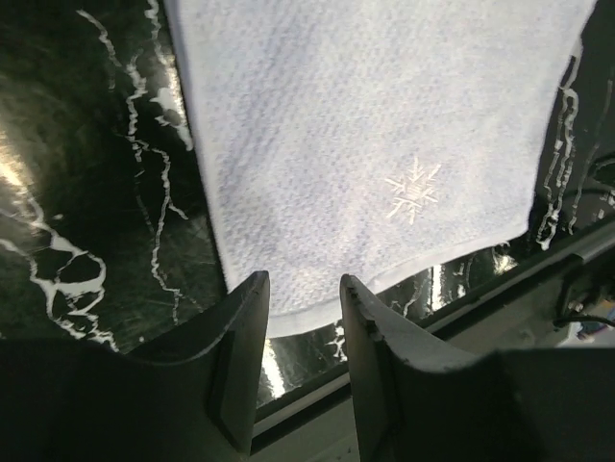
Aligning the TCP with the towel near (368, 130) requires a shift to the right.
In the gripper's forward direction, the gap from the tips to the towel near (368, 130) measures 8.9 cm.
